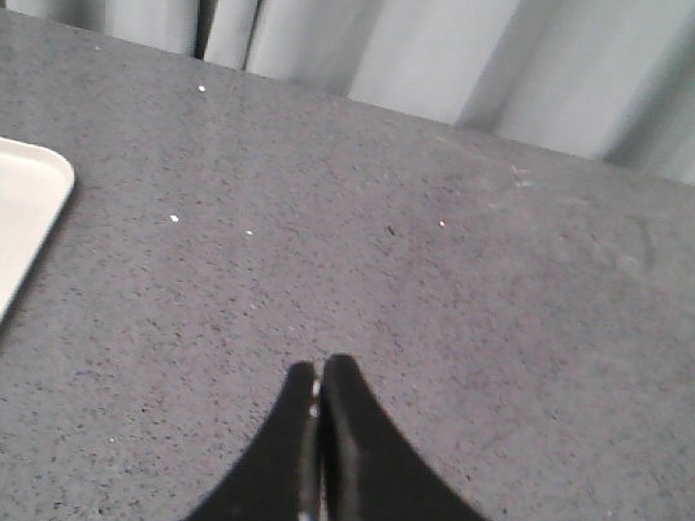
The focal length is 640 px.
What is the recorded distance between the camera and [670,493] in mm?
442

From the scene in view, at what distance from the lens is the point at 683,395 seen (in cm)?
50.6

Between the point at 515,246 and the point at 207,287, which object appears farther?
the point at 515,246

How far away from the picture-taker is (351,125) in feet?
2.089

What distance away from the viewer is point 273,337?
437mm

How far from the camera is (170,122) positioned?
1.845 feet

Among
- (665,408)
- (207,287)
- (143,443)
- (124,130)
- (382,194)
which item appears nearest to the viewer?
(143,443)

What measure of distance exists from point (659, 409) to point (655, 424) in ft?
0.052

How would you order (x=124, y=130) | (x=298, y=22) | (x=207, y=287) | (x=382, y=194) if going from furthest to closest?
1. (x=298, y=22)
2. (x=382, y=194)
3. (x=124, y=130)
4. (x=207, y=287)

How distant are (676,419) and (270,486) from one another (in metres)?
0.490

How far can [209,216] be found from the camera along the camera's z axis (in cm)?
49.8

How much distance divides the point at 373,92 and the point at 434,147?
0.362 ft

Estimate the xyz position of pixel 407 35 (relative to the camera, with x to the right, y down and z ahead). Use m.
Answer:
(0.061, -0.231, 0.654)

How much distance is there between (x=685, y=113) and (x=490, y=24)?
252 mm

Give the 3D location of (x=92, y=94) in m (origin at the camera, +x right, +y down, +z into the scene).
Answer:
(-0.228, -0.149, 0.560)

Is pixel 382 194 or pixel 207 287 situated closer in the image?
pixel 207 287

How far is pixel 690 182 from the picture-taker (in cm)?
73.9

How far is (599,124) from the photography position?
0.691 metres

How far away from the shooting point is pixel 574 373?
0.492 m

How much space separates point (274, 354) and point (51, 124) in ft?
0.916

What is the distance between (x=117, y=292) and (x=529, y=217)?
0.381 metres

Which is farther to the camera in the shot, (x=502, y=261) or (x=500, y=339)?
(x=502, y=261)

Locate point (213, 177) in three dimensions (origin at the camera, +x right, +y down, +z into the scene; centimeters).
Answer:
(-11.2, -7.0, 53.0)
